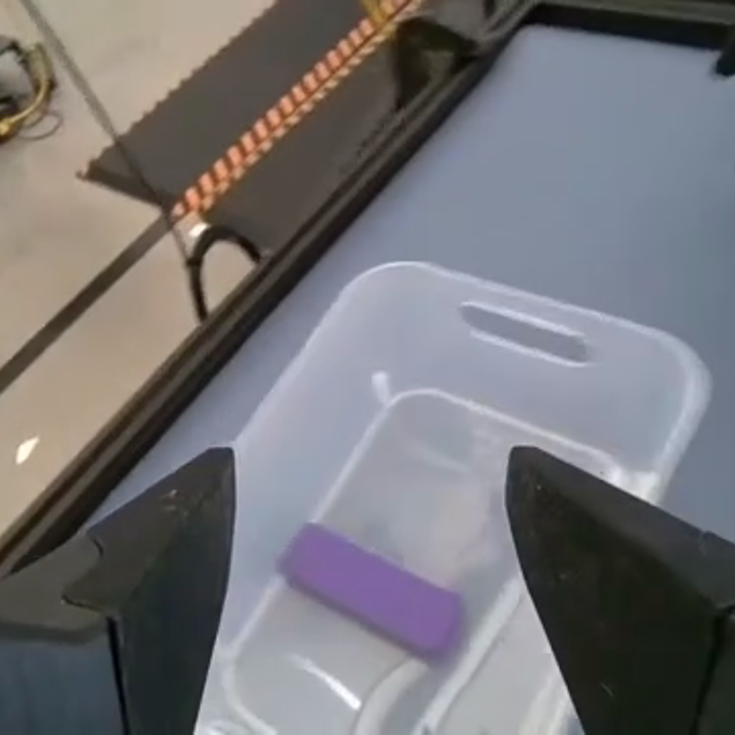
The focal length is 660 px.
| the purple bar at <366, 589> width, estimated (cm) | 3 |
